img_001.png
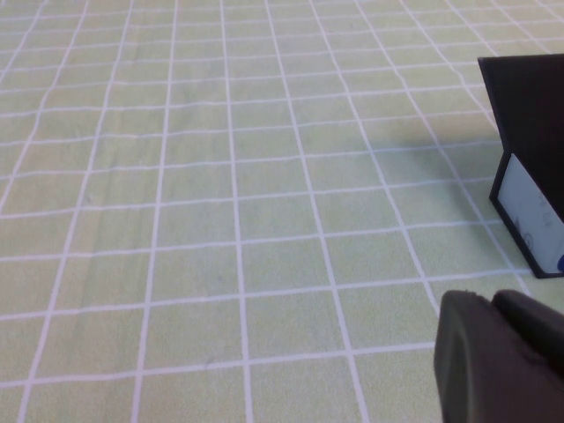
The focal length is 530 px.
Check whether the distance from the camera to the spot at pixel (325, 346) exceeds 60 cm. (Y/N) N
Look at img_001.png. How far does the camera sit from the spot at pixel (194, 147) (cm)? 37.0 cm
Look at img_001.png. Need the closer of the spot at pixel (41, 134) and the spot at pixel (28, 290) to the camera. the spot at pixel (28, 290)
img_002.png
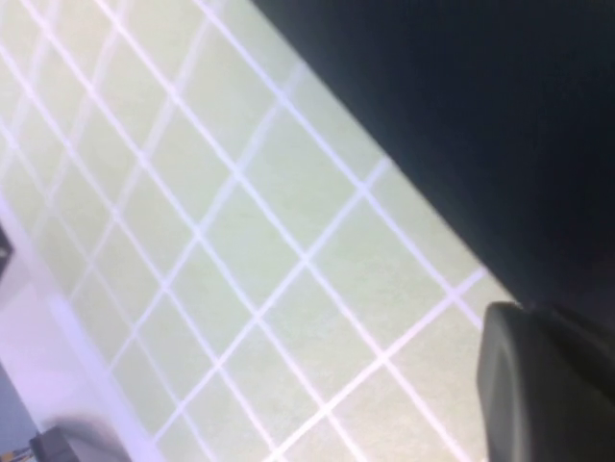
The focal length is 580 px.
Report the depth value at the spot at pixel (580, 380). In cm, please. 8.7 cm
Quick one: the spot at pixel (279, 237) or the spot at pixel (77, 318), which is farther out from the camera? the spot at pixel (77, 318)
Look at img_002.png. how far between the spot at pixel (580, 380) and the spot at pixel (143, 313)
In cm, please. 26.3 cm
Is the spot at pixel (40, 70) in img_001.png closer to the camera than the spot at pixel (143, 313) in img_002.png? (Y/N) N
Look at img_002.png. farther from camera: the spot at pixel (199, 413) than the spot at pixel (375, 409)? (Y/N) Y
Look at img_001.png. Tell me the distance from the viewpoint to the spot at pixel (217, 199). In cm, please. 33.0 cm
